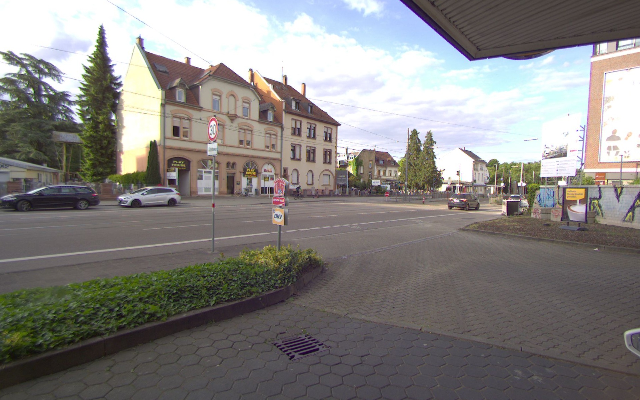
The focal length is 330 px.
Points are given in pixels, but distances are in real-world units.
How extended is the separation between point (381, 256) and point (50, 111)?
8521 centimetres

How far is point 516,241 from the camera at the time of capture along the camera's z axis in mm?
10113

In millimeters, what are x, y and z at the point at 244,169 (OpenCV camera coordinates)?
(-9652, -3849, 40400)

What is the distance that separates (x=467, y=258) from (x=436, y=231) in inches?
205

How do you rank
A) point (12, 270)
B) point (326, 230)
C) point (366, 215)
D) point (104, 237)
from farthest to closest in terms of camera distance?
point (366, 215) > point (326, 230) > point (104, 237) > point (12, 270)

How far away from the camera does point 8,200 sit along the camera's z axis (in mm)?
18682

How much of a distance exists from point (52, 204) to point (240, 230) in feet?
51.0

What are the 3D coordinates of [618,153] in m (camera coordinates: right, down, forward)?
(28.07, -4.43, 31.17)

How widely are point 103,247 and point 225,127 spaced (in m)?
31.3

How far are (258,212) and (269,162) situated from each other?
1005 inches

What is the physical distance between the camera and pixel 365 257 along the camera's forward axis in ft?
27.0

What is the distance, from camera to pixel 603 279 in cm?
566

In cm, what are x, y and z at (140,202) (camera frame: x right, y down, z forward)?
(-1345, 0, 2431)

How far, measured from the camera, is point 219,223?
45.9ft

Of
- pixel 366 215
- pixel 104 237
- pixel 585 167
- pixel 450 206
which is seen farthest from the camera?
pixel 585 167

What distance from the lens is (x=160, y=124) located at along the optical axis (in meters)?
32.4

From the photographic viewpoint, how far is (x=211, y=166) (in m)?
37.3

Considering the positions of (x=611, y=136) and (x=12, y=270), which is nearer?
(x=12, y=270)

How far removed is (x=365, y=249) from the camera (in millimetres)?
9303

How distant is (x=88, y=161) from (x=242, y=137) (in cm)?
1829

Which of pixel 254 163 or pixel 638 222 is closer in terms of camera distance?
pixel 638 222

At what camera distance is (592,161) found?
3256cm

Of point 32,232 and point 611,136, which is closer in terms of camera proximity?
point 32,232
